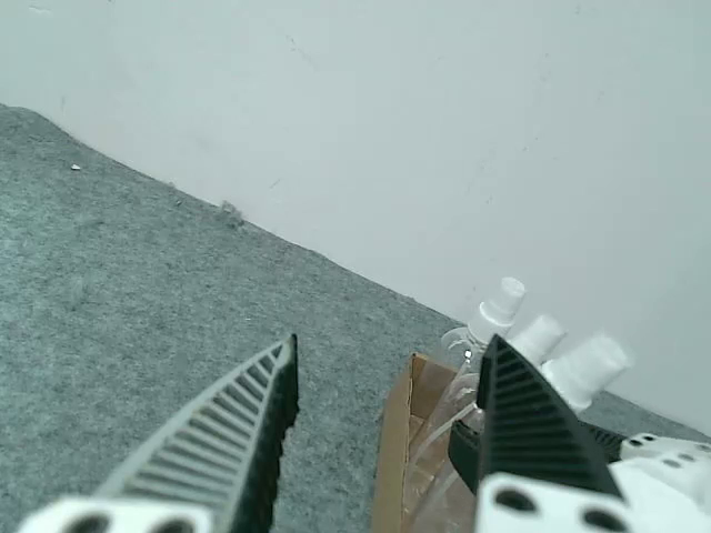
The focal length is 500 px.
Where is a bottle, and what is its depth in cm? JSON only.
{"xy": [583, 371], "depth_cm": 23.5}
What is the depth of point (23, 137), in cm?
59.4
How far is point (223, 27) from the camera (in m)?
0.567
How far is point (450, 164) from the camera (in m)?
0.557
